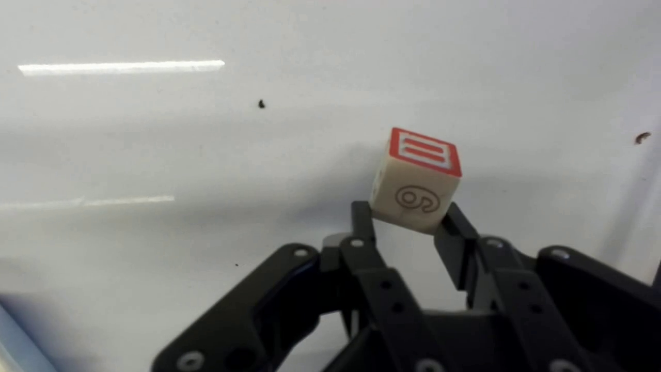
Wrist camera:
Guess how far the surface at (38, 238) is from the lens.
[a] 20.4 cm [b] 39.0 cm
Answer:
a
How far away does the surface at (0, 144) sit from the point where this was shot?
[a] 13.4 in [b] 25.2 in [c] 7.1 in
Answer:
c
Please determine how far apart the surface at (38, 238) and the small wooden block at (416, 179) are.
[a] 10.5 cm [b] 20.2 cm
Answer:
b
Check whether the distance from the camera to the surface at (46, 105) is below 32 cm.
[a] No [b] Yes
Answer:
b
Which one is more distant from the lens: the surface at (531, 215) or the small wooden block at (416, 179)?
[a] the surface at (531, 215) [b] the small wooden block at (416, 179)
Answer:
a
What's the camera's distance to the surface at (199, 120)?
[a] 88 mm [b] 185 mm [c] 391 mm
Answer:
b
